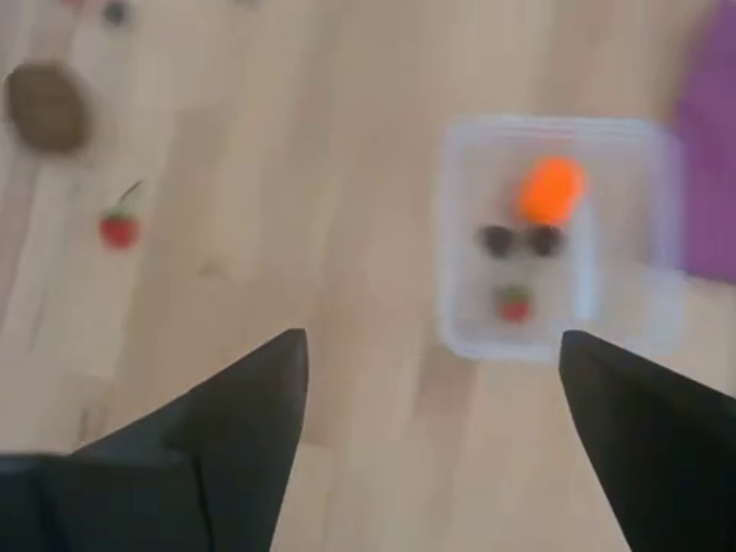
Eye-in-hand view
To fit around the orange ball, the fingers should spread 4.0 cm.
The estimated depth of the container from the camera is 41.3 cm.
The estimated depth of the orange ball from the camera is 37.2 cm.
